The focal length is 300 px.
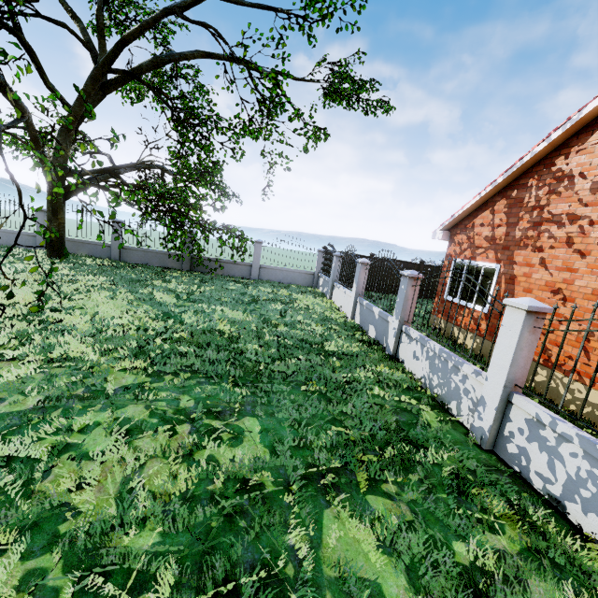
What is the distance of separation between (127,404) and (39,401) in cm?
109

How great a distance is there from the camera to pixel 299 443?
161 inches

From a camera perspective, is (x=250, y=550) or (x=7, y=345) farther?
(x=7, y=345)

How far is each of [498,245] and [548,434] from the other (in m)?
6.09

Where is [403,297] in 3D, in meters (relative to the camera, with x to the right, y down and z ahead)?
(2.62, -0.04, 7.52)

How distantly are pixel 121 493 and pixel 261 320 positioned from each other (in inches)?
257

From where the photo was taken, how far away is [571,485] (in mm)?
3549

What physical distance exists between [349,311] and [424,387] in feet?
16.4

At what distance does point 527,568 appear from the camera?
281 cm

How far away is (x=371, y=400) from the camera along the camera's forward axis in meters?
5.45

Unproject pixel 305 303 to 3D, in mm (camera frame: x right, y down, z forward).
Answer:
(260, 180, 12812)

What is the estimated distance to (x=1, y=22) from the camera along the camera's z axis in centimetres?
1131

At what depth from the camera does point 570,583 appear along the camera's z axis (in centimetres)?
269

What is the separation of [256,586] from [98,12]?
21.3 metres

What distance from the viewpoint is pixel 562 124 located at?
675cm

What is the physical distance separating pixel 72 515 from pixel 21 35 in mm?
18270

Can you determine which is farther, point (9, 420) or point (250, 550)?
point (9, 420)

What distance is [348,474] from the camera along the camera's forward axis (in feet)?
12.3

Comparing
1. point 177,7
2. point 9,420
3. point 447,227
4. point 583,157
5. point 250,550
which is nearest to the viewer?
point 250,550

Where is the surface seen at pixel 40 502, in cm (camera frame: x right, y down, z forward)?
(-245, 192, 283)

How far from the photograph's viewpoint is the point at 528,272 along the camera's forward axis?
7434mm

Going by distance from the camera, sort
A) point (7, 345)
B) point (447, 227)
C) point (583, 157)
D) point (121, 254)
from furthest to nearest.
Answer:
point (121, 254), point (447, 227), point (583, 157), point (7, 345)

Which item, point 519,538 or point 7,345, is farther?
point 7,345
